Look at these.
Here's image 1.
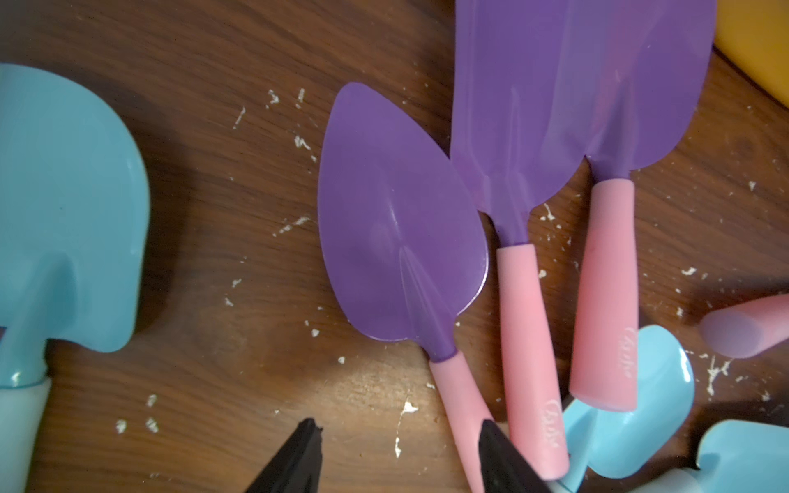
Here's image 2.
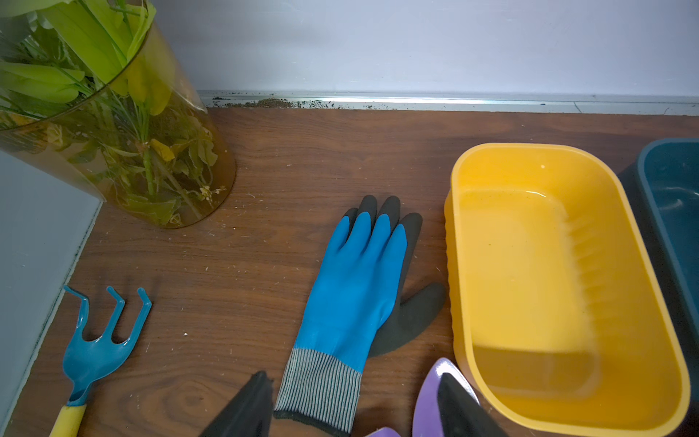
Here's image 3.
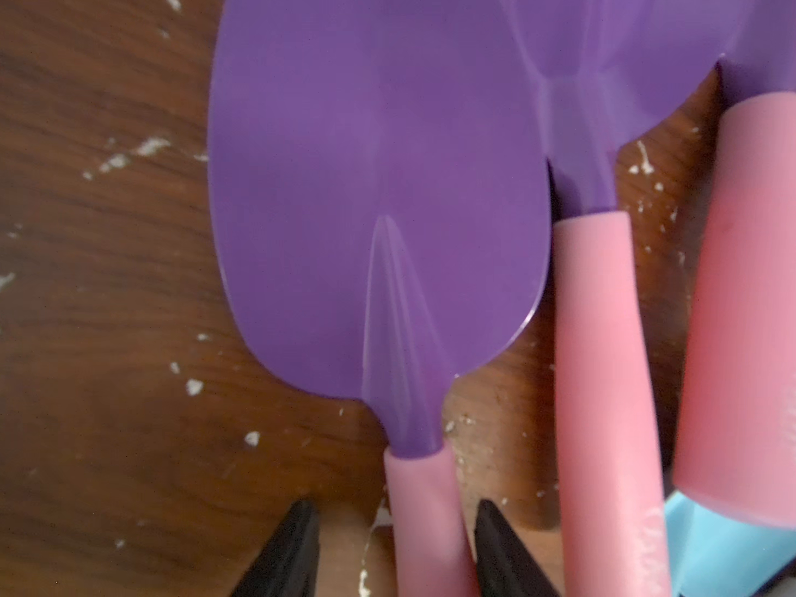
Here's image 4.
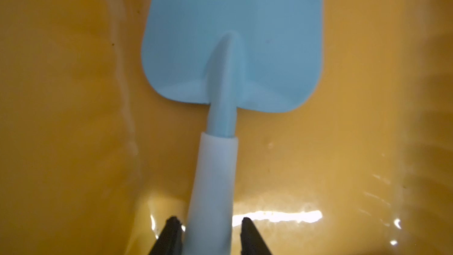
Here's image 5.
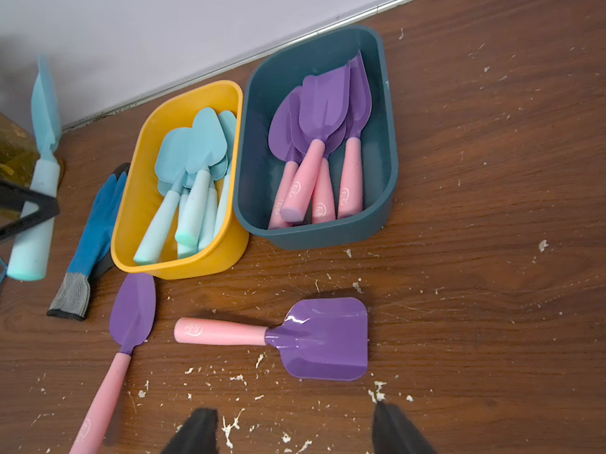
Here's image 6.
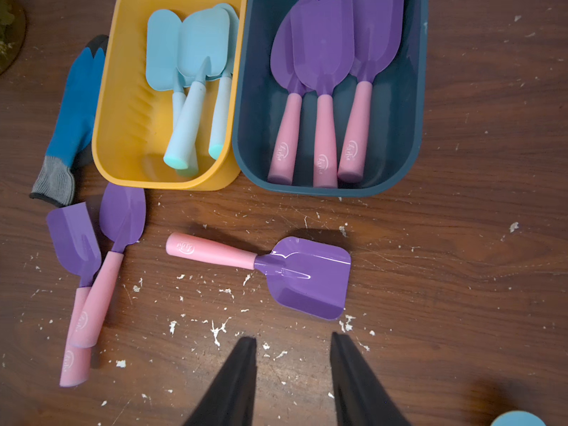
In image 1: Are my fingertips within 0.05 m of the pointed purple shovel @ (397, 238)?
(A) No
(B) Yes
A
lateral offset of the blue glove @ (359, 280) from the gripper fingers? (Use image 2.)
0.010 m right
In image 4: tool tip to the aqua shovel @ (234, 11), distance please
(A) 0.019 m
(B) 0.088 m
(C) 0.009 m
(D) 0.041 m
B
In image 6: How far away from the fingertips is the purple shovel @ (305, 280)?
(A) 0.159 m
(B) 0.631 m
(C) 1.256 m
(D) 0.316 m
A
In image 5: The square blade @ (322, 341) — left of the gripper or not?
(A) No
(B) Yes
A
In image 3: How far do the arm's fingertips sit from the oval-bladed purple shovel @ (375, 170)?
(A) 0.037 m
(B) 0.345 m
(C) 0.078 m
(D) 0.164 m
C
